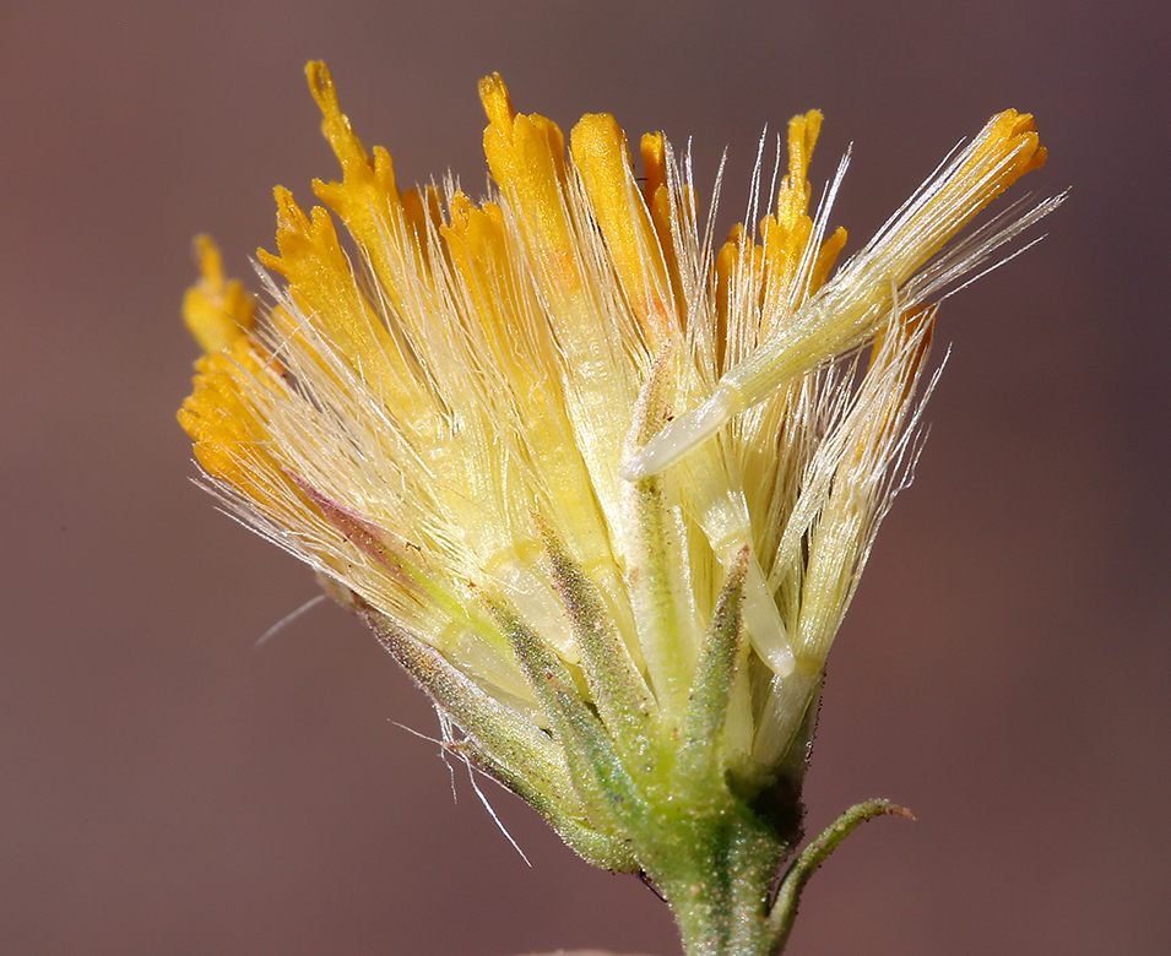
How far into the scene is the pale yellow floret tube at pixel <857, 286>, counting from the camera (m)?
Its depth is about 0.028 m.
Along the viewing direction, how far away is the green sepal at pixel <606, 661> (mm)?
Somewhere near 27 mm.
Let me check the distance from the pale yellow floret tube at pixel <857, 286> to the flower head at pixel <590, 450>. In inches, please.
roughly 0.2 in
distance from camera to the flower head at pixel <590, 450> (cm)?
Its depth is about 2.8 cm.
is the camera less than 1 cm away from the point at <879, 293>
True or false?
false
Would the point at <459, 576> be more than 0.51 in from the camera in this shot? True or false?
true
